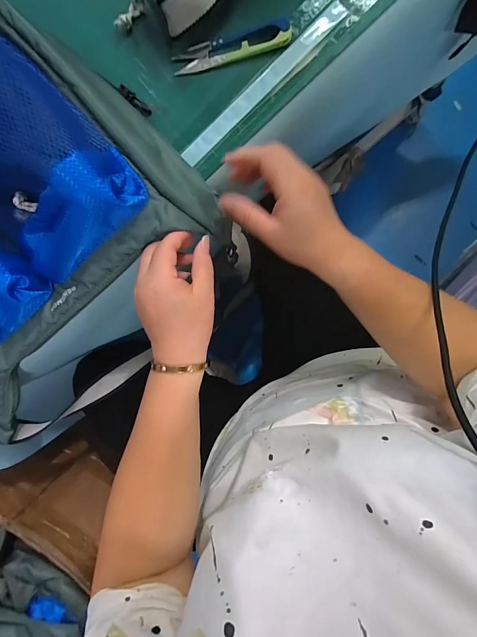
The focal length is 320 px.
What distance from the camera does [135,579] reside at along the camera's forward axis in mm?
271

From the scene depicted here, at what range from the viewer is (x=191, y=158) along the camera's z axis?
1.058 ft

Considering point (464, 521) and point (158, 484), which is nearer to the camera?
point (464, 521)

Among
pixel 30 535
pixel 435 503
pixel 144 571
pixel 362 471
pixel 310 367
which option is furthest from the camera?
pixel 30 535

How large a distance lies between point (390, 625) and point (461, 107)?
4.080 ft

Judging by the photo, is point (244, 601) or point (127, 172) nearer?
point (244, 601)

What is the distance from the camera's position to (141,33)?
1.127 feet

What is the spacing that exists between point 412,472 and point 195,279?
221 mm

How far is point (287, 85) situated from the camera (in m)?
0.311

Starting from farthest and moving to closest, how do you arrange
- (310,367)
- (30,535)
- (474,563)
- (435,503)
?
(30,535) → (310,367) → (435,503) → (474,563)

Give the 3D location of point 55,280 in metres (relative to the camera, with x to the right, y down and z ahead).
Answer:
(-0.185, -0.038, 0.318)

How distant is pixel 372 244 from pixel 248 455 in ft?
3.137

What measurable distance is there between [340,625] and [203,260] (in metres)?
0.274

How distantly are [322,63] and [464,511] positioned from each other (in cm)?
37.8

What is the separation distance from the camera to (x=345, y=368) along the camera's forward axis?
1.384ft

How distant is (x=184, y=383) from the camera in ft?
0.944

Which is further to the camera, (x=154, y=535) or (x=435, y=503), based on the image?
(x=154, y=535)

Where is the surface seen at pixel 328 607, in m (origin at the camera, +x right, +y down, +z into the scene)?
(0.053, 0.170, 0.186)

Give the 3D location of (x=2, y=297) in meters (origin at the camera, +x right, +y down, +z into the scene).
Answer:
(-0.216, -0.019, 0.290)

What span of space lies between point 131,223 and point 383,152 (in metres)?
1.004

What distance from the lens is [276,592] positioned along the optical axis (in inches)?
7.88

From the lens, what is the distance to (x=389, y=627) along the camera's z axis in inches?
6.48

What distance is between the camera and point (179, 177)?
0.294 metres
